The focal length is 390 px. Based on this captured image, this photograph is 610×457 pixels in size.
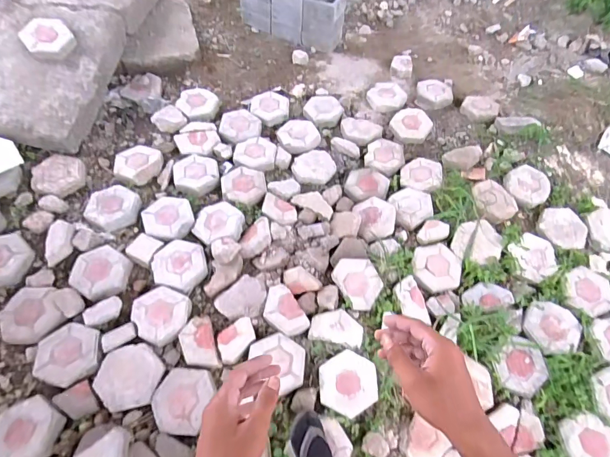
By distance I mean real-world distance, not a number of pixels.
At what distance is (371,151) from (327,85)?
0.593 metres

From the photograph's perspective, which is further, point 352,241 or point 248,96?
point 248,96

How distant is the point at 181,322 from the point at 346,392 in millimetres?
666

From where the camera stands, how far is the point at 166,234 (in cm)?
172.1

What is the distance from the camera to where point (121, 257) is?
65.60 inches

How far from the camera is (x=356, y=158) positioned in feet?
6.513

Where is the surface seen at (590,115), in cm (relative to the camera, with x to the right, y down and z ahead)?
(151.8, -60.1, 197.9)

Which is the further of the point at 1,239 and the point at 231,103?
the point at 231,103

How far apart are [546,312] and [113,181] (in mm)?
1973

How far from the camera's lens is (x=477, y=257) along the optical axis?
157.0 cm

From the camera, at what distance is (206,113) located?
2110 millimetres

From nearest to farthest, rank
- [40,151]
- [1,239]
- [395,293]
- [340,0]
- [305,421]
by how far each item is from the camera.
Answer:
[305,421], [395,293], [1,239], [40,151], [340,0]

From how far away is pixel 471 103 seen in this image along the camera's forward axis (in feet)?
6.694

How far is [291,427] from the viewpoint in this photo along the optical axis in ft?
4.327

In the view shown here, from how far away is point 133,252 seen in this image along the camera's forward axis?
1.683 metres

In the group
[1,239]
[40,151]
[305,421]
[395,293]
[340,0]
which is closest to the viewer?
[305,421]

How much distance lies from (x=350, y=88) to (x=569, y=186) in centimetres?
125.2

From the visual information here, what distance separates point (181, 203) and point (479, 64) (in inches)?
76.49

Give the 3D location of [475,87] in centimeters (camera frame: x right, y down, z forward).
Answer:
(103.1, -85.4, 230.2)

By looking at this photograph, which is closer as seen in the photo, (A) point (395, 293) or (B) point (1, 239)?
(A) point (395, 293)

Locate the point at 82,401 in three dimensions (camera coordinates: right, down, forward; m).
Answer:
(-0.745, 0.583, 1.396)

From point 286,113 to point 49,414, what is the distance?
1.633 m

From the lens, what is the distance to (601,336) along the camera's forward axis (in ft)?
4.684
